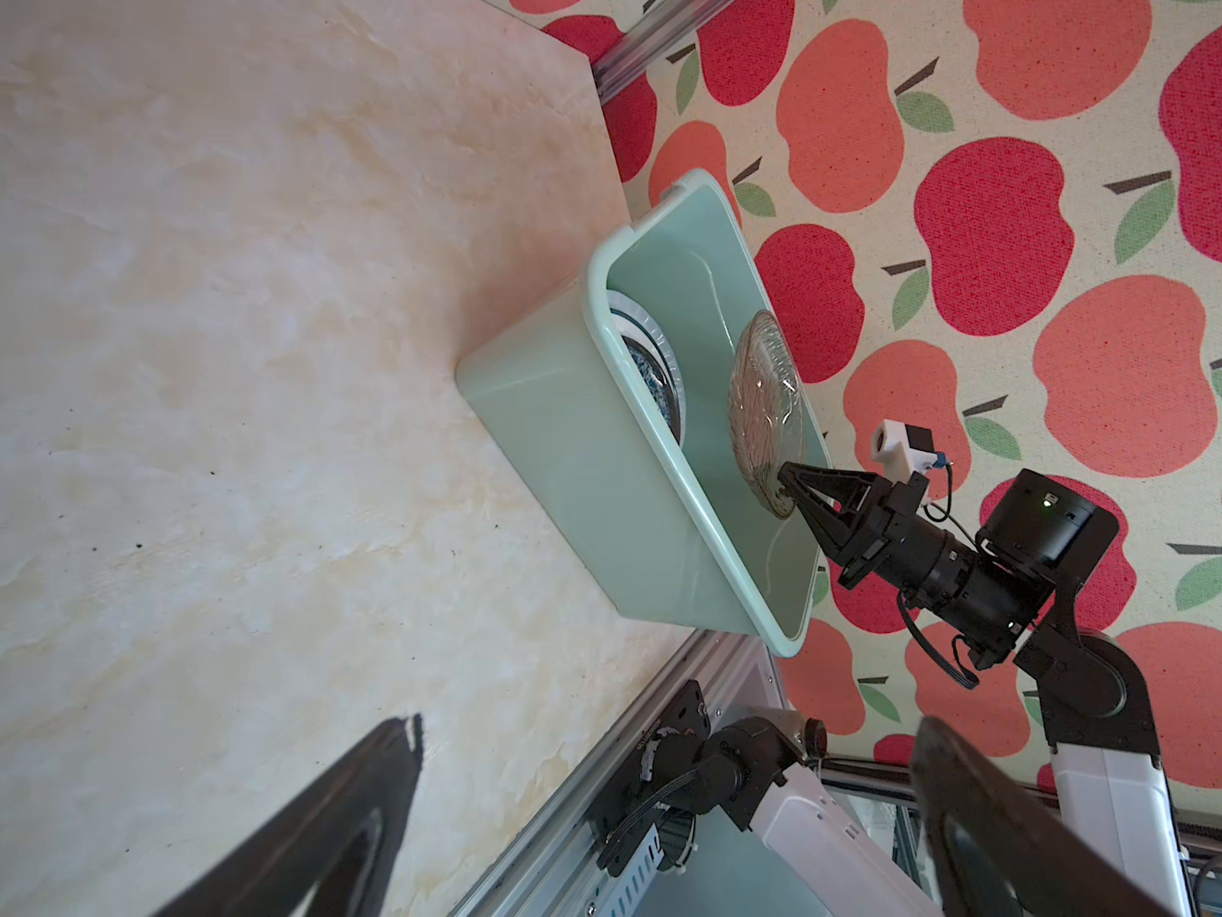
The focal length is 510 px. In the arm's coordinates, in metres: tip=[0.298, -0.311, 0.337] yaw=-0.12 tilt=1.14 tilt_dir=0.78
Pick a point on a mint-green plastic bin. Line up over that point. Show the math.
Mint-green plastic bin: at (691, 558)
Spot straight below the gripper: (189, 673)
Error right in the picture ≈ 0.251 m
Error up in the picture ≈ 0.070 m
Picture right, in the arm's axes = (cos(yaw), sin(yaw)) = (cos(-0.12), sin(-0.12)) = (0.993, -0.120)
Picture up, in the arm's axes = (-sin(yaw), cos(yaw)) = (0.120, 0.993)
Move = error right × picture right + error up × picture up = 0.251 × (0.993, -0.120) + 0.070 × (0.120, 0.993) = (0.258, 0.039) m
Target = tip + move = (0.298, -0.311) + (0.258, 0.039) = (0.556, -0.272) m
Distance to move = √(0.258² + 0.039²) = 0.261 m
Lined up already (within 0.02 m)? 0.261 ≥ 0.02, so no
